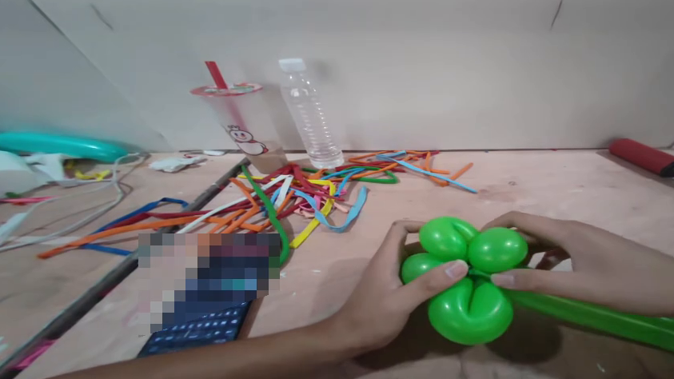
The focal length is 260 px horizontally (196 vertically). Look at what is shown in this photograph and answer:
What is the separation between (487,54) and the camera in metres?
0.60

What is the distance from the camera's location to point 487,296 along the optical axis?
0.15 m

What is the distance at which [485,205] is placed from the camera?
349 mm

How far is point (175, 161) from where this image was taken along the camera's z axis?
0.62 metres

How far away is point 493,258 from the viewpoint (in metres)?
0.16

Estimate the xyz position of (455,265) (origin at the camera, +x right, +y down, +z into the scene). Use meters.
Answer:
(0.079, 0.070, 0.160)

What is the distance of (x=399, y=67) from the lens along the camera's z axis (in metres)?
0.66

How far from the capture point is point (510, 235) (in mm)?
168

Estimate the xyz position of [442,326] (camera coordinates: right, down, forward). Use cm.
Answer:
(6.8, 12.3, 15.3)

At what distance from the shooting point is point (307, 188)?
455 millimetres

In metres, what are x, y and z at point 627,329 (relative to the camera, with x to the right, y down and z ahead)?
(0.218, 0.144, 0.134)

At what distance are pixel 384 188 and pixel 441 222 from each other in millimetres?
245

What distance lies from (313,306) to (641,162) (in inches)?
25.57

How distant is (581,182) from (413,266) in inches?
16.04

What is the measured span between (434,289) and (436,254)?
0.04m

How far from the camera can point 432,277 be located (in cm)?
16.2

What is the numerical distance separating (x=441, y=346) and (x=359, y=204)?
0.27m
